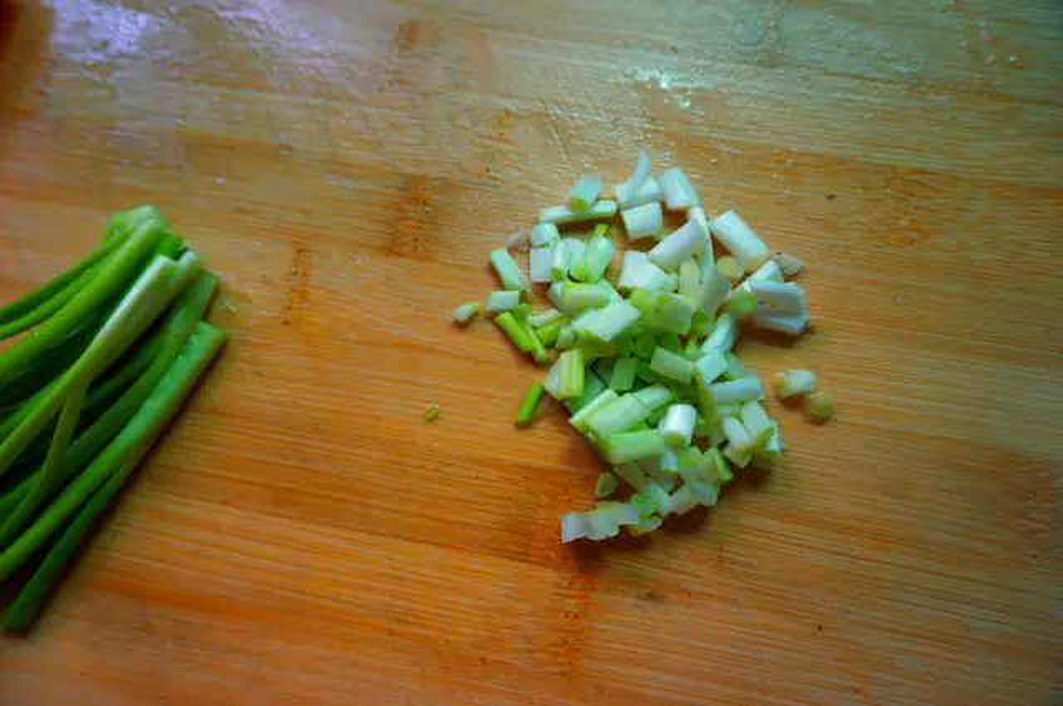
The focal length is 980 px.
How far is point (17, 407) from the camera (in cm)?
25.7
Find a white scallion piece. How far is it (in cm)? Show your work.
Position in the image: (577, 215)
Edges: (538, 218), (615, 208)
Size in the image = √((615 − 538)² + (218 − 208)²) = 78 px
Real size ≈ 2.2 cm
Depth = focal length × real size / size in the image = 980 × 2.2 / 78 = 27.6 cm
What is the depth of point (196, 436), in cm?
26.9
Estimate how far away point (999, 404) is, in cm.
26.0
